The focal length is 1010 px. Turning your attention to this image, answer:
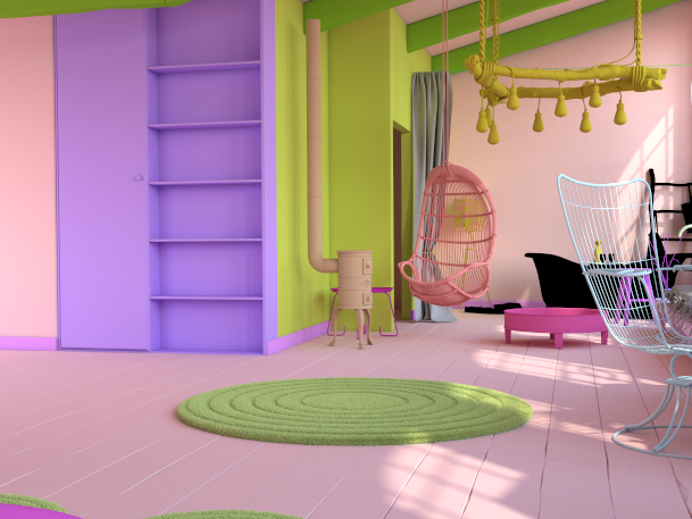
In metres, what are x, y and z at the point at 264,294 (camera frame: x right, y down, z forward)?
(-0.65, 0.28, 8.01)

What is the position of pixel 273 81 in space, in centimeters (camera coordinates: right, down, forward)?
(-60, -146, 821)

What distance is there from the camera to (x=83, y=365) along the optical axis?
7.44 metres

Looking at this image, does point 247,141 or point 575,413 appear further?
point 247,141

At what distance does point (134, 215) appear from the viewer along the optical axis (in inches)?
323

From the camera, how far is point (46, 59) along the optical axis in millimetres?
8365

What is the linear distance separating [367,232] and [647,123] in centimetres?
453

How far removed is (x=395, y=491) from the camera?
12.3 ft

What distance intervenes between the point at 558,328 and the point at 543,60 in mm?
5427

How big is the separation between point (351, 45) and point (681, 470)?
6.76m

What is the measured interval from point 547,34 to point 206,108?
586 centimetres

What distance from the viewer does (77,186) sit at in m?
8.31

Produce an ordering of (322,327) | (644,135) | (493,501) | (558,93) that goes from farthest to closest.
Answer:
1. (644,135)
2. (322,327)
3. (558,93)
4. (493,501)

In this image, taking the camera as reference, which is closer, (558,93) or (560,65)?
(558,93)

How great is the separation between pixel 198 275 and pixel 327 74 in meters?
2.82

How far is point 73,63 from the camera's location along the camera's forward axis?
27.2 feet

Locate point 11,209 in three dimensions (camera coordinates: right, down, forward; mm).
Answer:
(-2850, -427, 8468)

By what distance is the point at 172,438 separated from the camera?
185 inches

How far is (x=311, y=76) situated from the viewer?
340 inches

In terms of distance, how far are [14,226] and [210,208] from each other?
172cm

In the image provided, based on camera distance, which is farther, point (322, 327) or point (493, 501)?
point (322, 327)

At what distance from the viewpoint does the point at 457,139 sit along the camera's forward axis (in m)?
13.1

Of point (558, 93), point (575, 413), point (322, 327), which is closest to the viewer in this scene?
point (575, 413)
